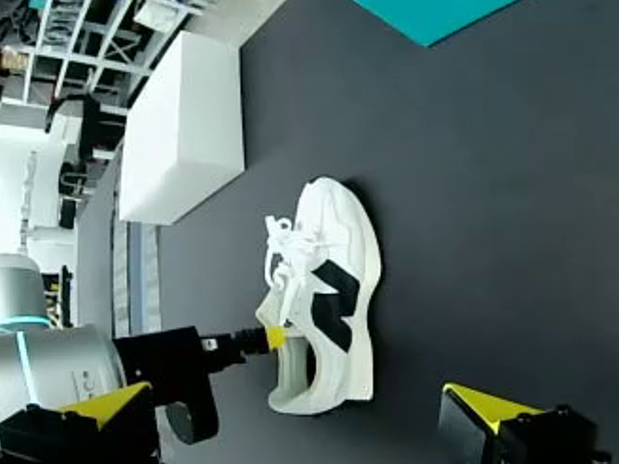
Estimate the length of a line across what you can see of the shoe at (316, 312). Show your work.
Real span: about 28.1 cm
Opposite edges: (309, 413), (327, 179)
Span in the image = sqrt((327 - 309)^2 + (413 - 179)^2) = 235 px
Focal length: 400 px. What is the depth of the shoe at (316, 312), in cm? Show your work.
Distance from the camera = focal length * real span / span in the image = 400 * 28.1 / 235 = 47.8 cm
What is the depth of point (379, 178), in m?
0.483
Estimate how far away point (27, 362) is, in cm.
24.0
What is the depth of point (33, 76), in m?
3.901
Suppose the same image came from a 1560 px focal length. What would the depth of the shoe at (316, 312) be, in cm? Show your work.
Distance from the camera = focal length * real span / span in the image = 1560 * 28.1 / 235 = 186.5 cm
